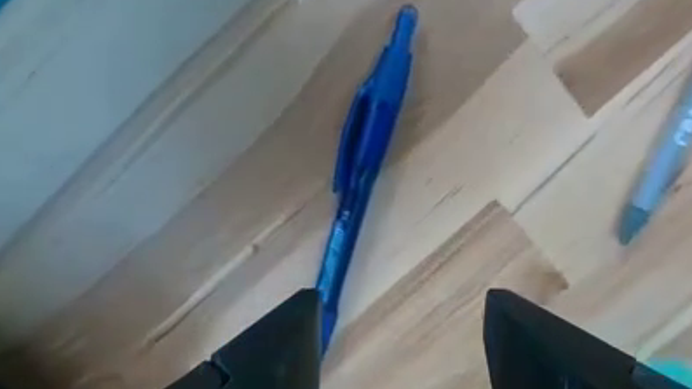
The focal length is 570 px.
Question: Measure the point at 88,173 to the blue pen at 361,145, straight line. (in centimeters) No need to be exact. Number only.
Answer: 9

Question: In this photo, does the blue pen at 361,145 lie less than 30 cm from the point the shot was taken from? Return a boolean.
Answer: true

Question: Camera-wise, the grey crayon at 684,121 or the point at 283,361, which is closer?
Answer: point at 283,361

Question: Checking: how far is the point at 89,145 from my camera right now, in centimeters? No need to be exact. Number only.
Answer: 18

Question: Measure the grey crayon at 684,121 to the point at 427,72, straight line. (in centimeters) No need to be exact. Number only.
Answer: 9

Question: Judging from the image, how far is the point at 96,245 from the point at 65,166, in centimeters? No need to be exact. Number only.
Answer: 3

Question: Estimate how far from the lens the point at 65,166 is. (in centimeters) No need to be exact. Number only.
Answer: 18

